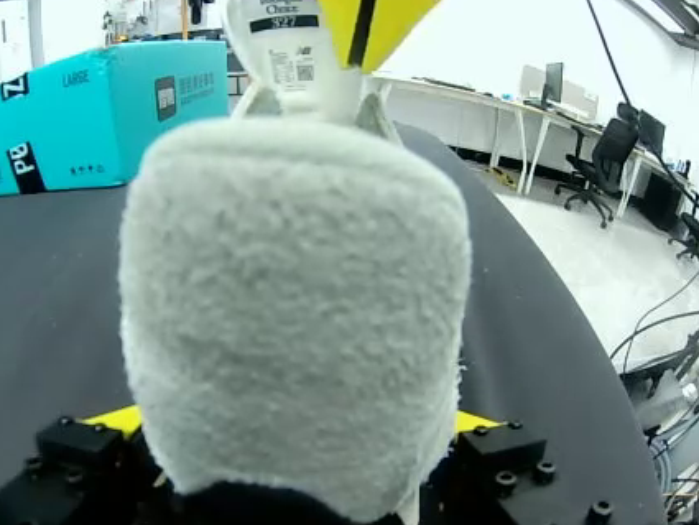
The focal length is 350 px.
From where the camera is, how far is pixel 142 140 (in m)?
0.328

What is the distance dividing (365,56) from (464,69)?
127.82 inches

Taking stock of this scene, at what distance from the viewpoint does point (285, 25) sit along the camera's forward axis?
3.88 inches

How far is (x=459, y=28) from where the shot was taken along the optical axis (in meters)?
2.448

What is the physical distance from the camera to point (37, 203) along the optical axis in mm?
271

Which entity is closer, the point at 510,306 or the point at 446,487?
the point at 446,487

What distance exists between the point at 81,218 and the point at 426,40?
311.3 cm

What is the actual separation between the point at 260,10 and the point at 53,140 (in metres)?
0.340

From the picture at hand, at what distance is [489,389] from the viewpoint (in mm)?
151

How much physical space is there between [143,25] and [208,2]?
960 millimetres

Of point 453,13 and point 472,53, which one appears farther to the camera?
point 472,53

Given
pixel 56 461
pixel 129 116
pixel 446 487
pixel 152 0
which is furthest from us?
pixel 152 0

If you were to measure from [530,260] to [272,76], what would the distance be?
0.242 m

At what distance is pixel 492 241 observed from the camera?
0.907ft

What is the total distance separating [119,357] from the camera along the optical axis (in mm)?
137

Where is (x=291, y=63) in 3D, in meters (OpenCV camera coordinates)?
(-0.017, -0.070, 0.106)

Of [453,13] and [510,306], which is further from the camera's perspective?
[453,13]

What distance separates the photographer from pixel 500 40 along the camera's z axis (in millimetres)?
2482

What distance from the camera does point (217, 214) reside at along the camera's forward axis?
4.4cm

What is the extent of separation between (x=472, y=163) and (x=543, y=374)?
3.305 m

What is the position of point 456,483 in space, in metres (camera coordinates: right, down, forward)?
(0.030, 0.055, 0.073)

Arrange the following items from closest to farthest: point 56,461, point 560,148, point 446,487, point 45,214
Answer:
point 56,461 → point 446,487 → point 45,214 → point 560,148

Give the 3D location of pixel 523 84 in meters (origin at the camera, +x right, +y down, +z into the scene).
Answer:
(1.716, -1.662, 2.669)
